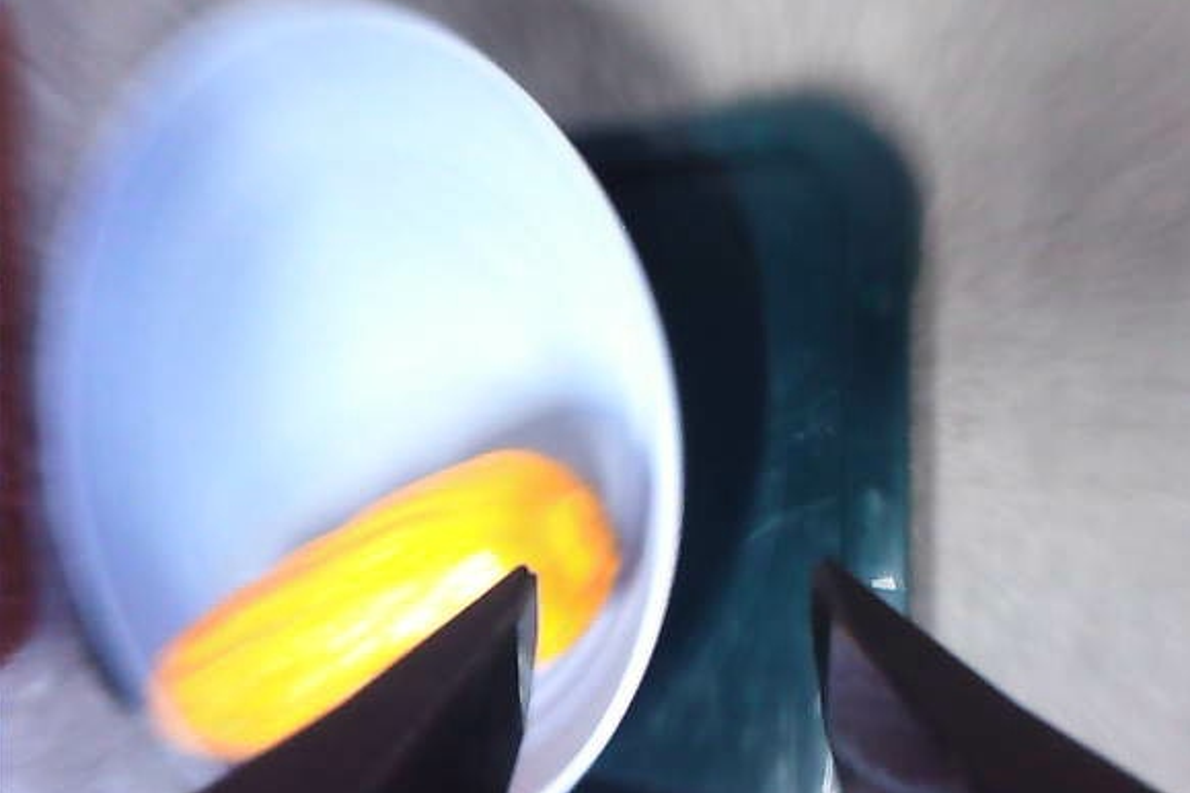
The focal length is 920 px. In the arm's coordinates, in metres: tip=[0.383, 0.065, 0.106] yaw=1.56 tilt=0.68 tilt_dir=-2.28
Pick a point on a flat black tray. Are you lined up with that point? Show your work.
Flat black tray: at (800, 459)
Going straight down, the gripper lands at: (864, 535)
Offset right in the picture ≈ -0.014 m
Offset up in the picture ≈ 0.014 m
Picture right, in the arm's axes = (cos(yaw), sin(yaw)) = (cos(1.56), sin(1.56)) = (0.011, 1.000)
Picture up, in the arm's axes = (-sin(yaw), cos(yaw)) = (-1.000, 0.011)
Move = offset right × picture right + offset up × picture up = -0.014 × (0.011, 1.000) + 0.014 × (-1.000, 0.011) = (-0.014, -0.014) m
Target = tip + move = (0.383, 0.065) + (-0.014, -0.014) = (0.369, 0.051) m
Distance to move = √((-0.014)² + (-0.014)²) = 0.01980 m
Lined up (within 0.02 m)? 0.01980 < 0.02, so yes
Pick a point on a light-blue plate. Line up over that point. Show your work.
Light-blue plate: at (288, 251)
Going straight down, the gripper lands at: (864, 535)
Offset right in the picture ≈ -0.156 m
Offset up in the picture ≈ 0.066 m
Picture right, in the arm's axes = (cos(yaw), sin(yaw)) = (cos(1.56), sin(1.56)) = (0.011, 1.000)
Picture up, in the arm's axes = (-sin(yaw), cos(yaw)) = (-1.000, 0.011)
Move = offset right × picture right + offset up × picture up = -0.156 × (0.011, 1.000) + 0.066 × (-1.000, 0.011) = (-0.068, -0.155) m
Target = tip + move = (0.383, 0.065) + (-0.068, -0.155) = (0.315, -0.090) m
Distance to move = √((-0.068)² + (-0.155)²) = 0.169 m
Lined up before the move (within 0.02 m)? 0.169 ≥ 0.02, so no
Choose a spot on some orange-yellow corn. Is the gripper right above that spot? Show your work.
Orange-yellow corn: at (379, 596)
Going straight down, the gripper lands at: (864, 535)
Offset right in the picture ≈ -0.085 m
Offset up in the picture ≈ -0.014 m
Picture right, in the arm's axes = (cos(yaw), sin(yaw)) = (cos(1.56), sin(1.56)) = (0.011, 1.000)
Picture up, in the arm's axes = (-sin(yaw), cos(yaw)) = (-1.000, 0.011)
Move = offset right × picture right + offset up × picture up = -0.085 × (0.011, 1.000) + (-0.014) × (-1.000, 0.011) = (0.013, -0.085) m
Target = tip + move = (0.383, 0.065) + (0.013, -0.085) = (0.396, -0.020) m
Distance to move = √(0.013² + (-0.085)²) = 0.086 m
Lined up (within 0.02 m)? 0.086 ≥ 0.02, so no
